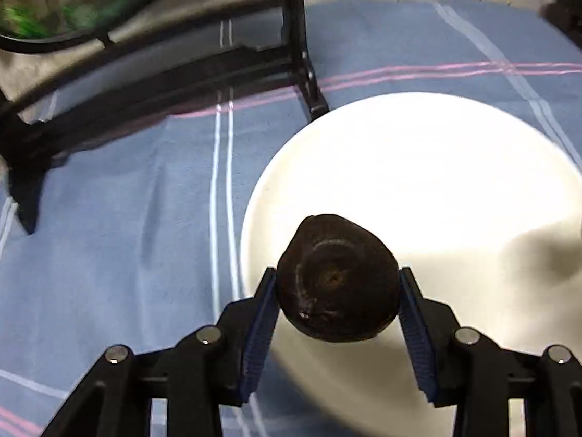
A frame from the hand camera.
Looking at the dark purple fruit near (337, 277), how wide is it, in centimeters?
4.3 centimeters

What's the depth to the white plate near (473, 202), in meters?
0.222 meters

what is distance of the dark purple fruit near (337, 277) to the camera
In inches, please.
4.1 inches

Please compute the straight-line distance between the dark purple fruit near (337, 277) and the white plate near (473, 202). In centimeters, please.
15.7 centimeters

